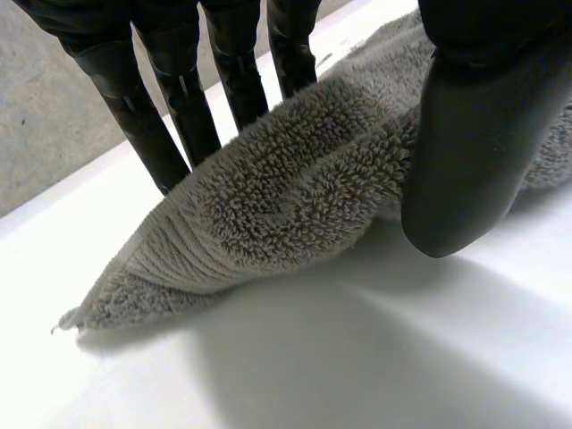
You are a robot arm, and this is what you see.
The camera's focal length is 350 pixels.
distance to pixel (46, 104) minus distance to pixel (102, 211) (mm):
131
distance to pixel (10, 121) minus distance to pixel (137, 203) (mm):
120
estimated depth of pixel (12, 172) (mm):
541
depth to pixel (5, 91) (mm):
514
pixel (47, 122) depth (from camera) (mm):
550
